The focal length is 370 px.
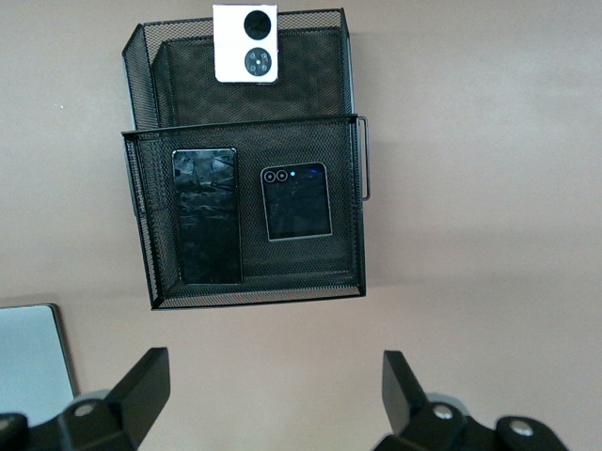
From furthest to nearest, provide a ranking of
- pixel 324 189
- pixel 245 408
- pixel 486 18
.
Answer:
pixel 245 408, pixel 486 18, pixel 324 189

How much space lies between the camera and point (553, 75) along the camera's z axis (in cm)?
50.6

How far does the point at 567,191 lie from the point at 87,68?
720mm

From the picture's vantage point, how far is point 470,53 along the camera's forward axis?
501 millimetres

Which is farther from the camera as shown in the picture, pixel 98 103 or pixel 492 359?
pixel 492 359

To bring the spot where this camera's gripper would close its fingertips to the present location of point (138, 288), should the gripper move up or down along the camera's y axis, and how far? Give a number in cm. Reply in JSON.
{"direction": "down", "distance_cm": 3.8}

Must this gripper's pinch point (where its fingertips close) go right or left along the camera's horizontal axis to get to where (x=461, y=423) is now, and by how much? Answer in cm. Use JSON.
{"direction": "right", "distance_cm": 5.5}

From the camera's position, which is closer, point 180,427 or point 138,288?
point 138,288

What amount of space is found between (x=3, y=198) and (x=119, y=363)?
12.25 inches

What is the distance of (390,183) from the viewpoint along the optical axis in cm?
53.7

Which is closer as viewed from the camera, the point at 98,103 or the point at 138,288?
the point at 98,103

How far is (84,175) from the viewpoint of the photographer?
537mm

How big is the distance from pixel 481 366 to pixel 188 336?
0.480 meters

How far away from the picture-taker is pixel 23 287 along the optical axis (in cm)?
57.1

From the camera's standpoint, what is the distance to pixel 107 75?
51.0cm

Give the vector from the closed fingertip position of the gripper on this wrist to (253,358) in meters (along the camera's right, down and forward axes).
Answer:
(-0.071, 0.155, 0.428)

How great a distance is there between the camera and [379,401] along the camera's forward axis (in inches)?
23.87

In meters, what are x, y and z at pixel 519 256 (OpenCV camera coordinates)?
(0.333, 0.045, 0.557)

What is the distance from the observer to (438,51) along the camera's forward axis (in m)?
0.501

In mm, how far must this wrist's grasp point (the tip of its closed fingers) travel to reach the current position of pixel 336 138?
295

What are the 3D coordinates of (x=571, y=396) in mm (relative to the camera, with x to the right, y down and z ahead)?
(447, 282, 602)

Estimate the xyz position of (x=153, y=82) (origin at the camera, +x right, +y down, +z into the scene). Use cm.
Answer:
(-19.0, -18.4, 45.9)

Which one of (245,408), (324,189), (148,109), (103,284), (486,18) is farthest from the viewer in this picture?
(245,408)

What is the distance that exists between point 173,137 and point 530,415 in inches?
27.79

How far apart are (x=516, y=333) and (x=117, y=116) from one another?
0.698 metres

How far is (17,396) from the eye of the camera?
60.2 centimetres

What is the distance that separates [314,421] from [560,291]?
450mm
